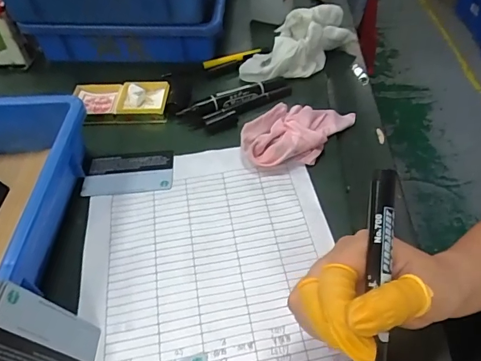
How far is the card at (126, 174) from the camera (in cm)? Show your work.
Edges: (84, 178), (173, 169)
Physical size ≈ 9.0 cm
Apparent size = √((173 - 84)² + (178 - 169)²) = 89 px
Focal length ≈ 410 px
Depth = focal length · physical size / apparent size = 410 · 9.0 / 89 = 41.5 cm
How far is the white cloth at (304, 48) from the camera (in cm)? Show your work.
Edges: (249, 81), (337, 5)
Physical size ≈ 15.1 cm
Apparent size = √((337 - 249)² + (81 - 5)²) = 116 px
Depth = focal length · physical size / apparent size = 410 · 15.1 / 116 = 53.4 cm
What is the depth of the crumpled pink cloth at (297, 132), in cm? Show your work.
Edges: (240, 135), (355, 121)
Physical size ≈ 12.4 cm
Apparent size = √((355 - 240)² + (135 - 121)²) = 116 px
Depth = focal length · physical size / apparent size = 410 · 12.4 / 116 = 43.8 cm
